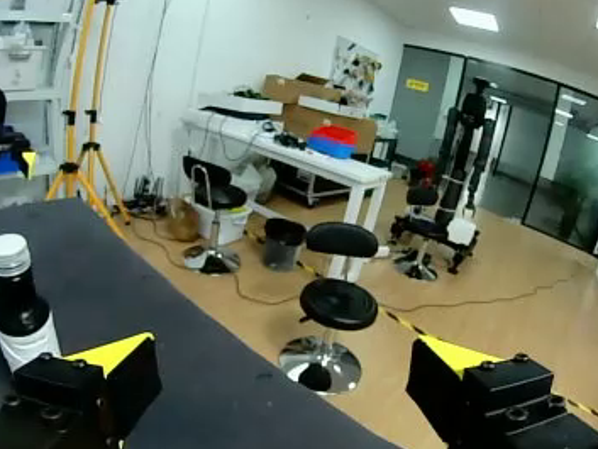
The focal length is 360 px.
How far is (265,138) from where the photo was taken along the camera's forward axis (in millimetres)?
2139

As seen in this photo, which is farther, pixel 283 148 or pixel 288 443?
pixel 283 148

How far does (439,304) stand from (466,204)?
108.8 cm

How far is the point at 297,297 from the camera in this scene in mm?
1963

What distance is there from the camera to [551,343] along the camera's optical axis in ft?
5.990

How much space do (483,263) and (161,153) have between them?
2914 mm

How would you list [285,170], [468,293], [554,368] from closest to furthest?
[554,368] < [468,293] < [285,170]

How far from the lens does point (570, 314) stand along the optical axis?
86.78 inches

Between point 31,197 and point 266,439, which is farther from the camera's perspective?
point 31,197

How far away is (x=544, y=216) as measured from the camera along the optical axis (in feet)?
13.553

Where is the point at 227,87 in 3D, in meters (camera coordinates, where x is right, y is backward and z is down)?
(-0.616, -2.918, -1.199)

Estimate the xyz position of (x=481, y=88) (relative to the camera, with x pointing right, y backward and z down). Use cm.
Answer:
(146.7, -244.1, -107.6)

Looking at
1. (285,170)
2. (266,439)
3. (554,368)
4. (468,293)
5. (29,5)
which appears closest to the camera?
(266,439)

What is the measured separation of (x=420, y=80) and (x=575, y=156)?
2.576m

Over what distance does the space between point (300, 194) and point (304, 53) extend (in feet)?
4.931

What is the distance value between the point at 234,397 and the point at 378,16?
499.7 cm

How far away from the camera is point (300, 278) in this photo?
7.053 feet

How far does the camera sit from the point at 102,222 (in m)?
0.714

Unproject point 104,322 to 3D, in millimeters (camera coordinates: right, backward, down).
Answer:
(-274, -438, 140)

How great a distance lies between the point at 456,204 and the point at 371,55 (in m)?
2.646

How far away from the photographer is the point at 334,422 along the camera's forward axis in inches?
14.52

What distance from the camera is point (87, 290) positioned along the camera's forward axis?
19.29 inches

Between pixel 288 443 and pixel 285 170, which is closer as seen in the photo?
pixel 288 443
